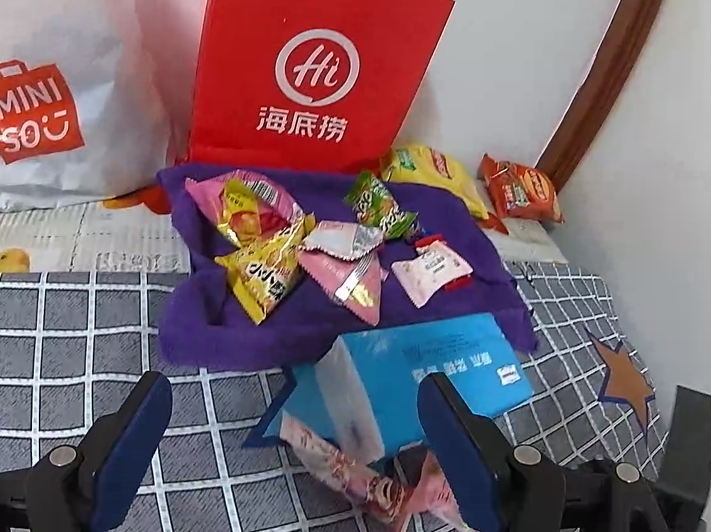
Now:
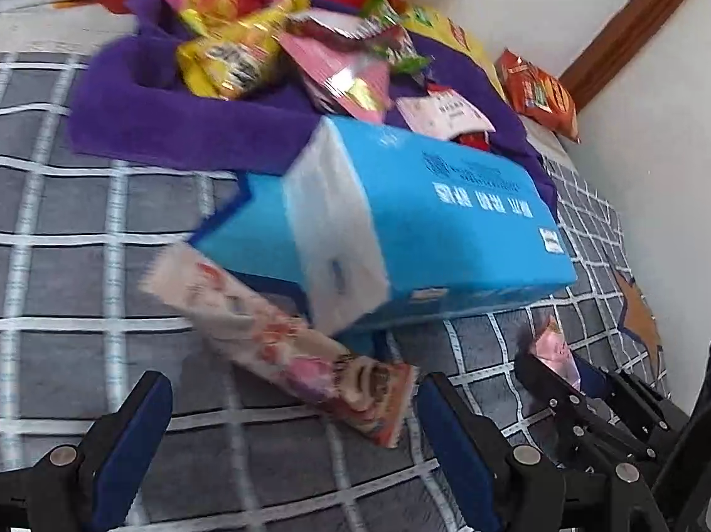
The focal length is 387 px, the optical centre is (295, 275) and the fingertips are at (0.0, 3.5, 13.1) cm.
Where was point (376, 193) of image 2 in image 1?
[373, 392]
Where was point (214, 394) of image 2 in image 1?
[290, 513]
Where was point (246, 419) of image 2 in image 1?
[311, 525]
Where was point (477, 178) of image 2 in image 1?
[444, 350]
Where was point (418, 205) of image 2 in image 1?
[401, 392]
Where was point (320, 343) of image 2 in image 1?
[363, 469]
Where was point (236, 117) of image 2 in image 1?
[278, 337]
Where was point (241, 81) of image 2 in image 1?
[275, 295]
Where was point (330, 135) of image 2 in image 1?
[343, 351]
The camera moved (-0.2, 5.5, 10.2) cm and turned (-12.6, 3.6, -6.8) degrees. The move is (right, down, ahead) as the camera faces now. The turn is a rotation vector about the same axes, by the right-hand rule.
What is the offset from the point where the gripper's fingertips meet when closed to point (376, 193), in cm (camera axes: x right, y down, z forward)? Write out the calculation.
Match in image 1: (373, 392)
Lens distortion: too large to triangulate
Depth by eye ≈ 13.9 cm
Right of the camera ≈ 3.0 cm
Down from the camera ≈ -3.1 cm
Offset = (right, down, depth) - fingertips = (3.0, -3.1, 13.9) - (0.0, 3.5, 13.1) = (3.0, -6.6, 0.8) cm
If I closed now, would that point be between the fingertips? no
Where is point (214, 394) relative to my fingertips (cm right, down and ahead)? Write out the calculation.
Match in image 1: (290, 513)
Lens distortion: too large to triangulate
Depth by eye ≈ 13.8 cm
Right of the camera ≈ -3.0 cm
Down from the camera ≈ 4.4 cm
Offset = (right, down, depth) - fingertips = (-3.0, 4.4, 13.8) - (0.0, 3.5, 13.1) = (-3.0, 0.9, 0.7) cm
If I closed now, would that point be between the fingertips? maybe
